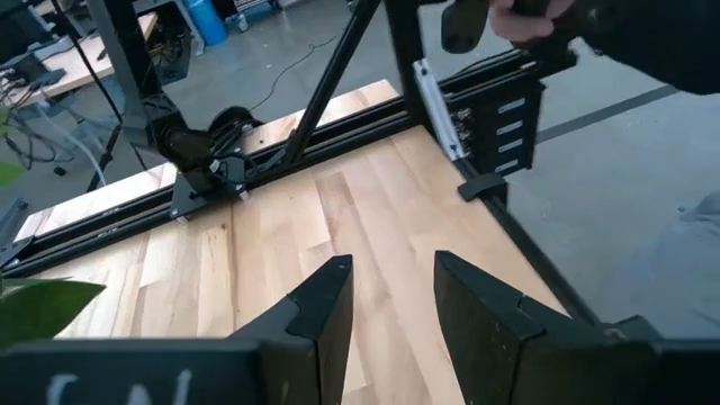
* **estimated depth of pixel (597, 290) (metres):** 1.151
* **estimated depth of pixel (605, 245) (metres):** 1.248
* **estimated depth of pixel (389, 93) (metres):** 0.674
